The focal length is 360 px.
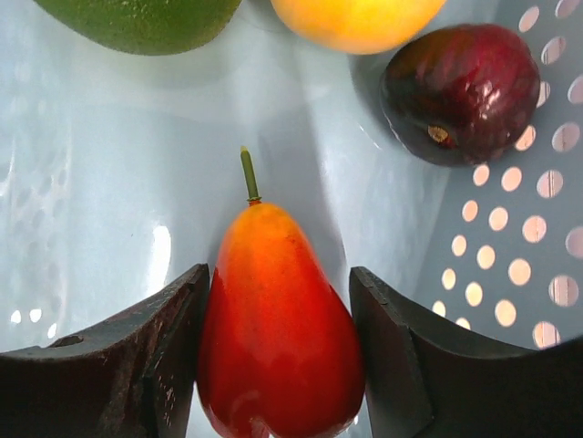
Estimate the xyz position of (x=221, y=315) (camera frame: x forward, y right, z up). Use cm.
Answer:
(10.8, -2.1, -2.8)

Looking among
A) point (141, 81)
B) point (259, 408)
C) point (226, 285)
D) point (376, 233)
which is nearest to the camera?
point (259, 408)

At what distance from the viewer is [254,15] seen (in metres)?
0.134

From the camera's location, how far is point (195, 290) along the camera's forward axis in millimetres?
119

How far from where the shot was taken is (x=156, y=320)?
87mm

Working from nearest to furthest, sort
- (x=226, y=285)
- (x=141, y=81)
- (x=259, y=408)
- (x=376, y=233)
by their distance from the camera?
(x=259, y=408)
(x=226, y=285)
(x=141, y=81)
(x=376, y=233)

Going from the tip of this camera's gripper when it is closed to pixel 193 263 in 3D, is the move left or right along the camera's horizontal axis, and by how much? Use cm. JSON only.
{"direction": "left", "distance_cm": 3.8}

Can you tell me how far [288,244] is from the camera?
117 millimetres

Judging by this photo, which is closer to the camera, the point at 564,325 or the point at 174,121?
the point at 564,325

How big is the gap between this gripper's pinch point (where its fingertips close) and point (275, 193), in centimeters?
3.2

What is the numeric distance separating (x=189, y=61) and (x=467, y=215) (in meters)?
0.125

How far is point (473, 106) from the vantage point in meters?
0.106

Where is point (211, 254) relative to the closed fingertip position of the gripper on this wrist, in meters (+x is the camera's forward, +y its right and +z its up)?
(0.002, -0.030, 0.007)

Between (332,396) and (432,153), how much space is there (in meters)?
0.085

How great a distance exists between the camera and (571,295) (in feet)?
0.328

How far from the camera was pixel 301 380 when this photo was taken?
94 millimetres

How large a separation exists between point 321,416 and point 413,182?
0.341 ft

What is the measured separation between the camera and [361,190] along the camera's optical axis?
0.154 m

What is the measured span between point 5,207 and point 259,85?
108 millimetres

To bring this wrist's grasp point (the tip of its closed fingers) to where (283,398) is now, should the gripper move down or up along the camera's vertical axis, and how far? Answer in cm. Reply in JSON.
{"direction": "down", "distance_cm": 2.5}

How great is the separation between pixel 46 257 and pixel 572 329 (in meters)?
0.183

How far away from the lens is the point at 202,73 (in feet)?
0.446

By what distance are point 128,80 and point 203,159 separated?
0.039m

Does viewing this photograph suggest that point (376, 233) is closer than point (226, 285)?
No

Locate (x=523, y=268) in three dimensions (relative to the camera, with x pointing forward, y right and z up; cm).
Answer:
(11.6, 7.6, -1.5)

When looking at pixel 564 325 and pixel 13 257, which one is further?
pixel 13 257

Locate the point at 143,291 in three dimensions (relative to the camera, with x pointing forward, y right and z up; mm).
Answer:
(151, -63, -29)
